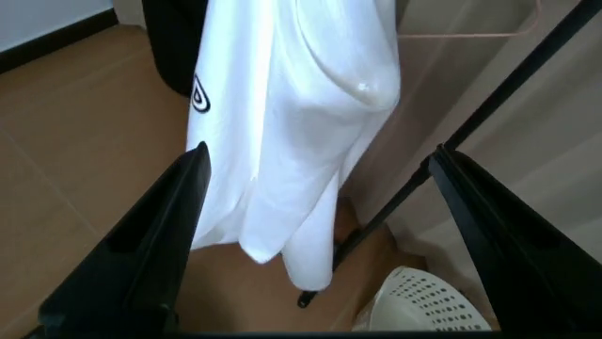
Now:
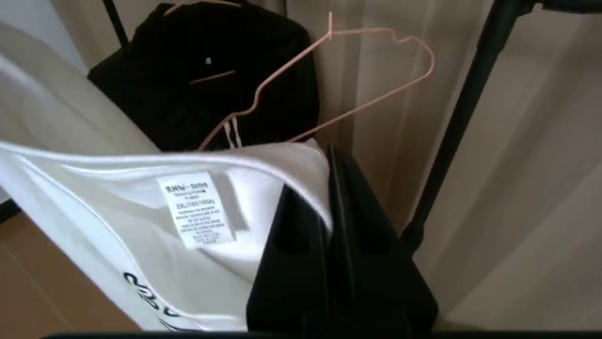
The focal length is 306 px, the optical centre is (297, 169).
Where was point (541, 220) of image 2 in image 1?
[536, 171]
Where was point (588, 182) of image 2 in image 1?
[594, 144]
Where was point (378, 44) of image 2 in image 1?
out of view
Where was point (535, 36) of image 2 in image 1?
out of view
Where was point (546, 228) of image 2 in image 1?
[537, 178]
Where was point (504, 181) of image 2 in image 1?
[516, 131]
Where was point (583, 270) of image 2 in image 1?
[551, 217]
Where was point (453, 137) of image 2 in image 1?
[522, 78]
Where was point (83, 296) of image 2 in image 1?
[77, 175]
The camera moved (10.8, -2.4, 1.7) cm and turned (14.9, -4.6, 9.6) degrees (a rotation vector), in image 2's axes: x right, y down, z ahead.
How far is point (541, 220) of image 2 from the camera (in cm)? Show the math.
Same point in image 1: (536, 171)
Lens distortion: small
With the camera's turn undone = (536, 171) rotated by (-14.9, 4.6, -9.6) degrees = (587, 209)
Disparity in x = 587 - 541 = 46 px
Pixels from centre = 587 - 297 = 290 px
Depth = (focal length * move right - pixels from centre * move ahead) / disparity = (306 * 10.8 - 290 * 1.7) / 46 = (3304.8 - 493) / 46 = 2811.8 / 46 = 61.1 cm
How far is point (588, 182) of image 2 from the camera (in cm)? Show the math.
Same point in image 1: (594, 144)
Lens distortion: too large to triangulate
Estimated depth: about 51.2 cm
